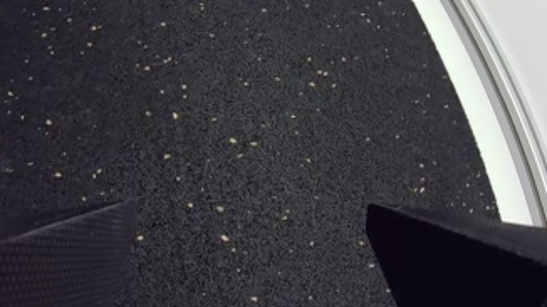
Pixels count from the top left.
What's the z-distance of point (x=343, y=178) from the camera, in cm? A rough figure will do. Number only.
37
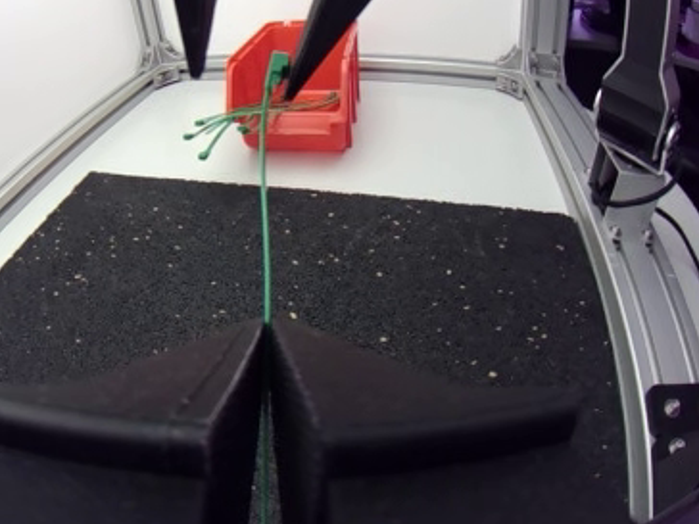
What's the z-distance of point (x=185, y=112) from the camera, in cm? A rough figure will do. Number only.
64
